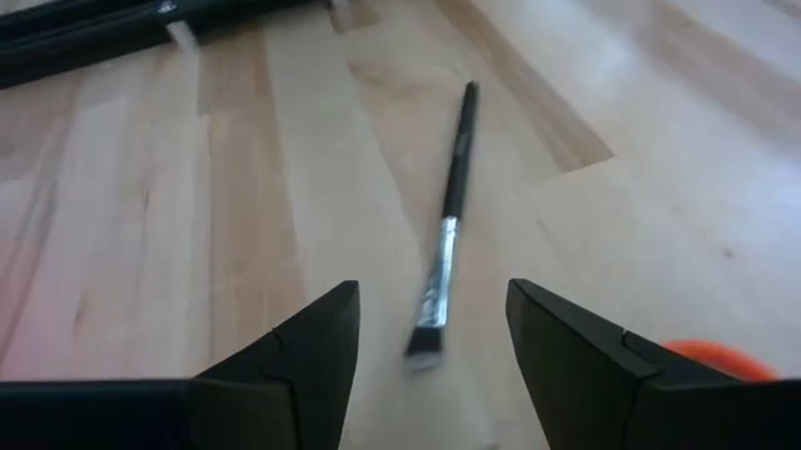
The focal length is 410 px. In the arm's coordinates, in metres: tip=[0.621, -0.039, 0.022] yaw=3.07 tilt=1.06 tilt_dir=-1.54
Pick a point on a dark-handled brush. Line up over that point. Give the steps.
Dark-handled brush: pixel (423, 350)
Going straight down, the gripper lands at: (448, 333)
Offset right in the picture ≈ -0.008 m
Offset up in the picture ≈ -0.005 m
Picture right, in the arm's axes = (cos(yaw), sin(yaw)) = (cos(3.07), sin(3.07)) = (-0.997, 0.072)
Picture up, in the arm's axes = (-sin(yaw), cos(yaw)) = (-0.072, -0.997)
Move = offset right · picture right + offset up · picture up = -0.008 · (-0.997, 0.072) + (-0.005) · (-0.072, -0.997) = (0.008, 0.004) m
New position = tip + move = (0.621, -0.039) + (0.008, 0.004) = (0.629, -0.035) m
Distance to move = √(0.008² + 0.004²) = 0.009 m
Lined up to begin with (within 0.02 m)? 0.009 < 0.02, so yes
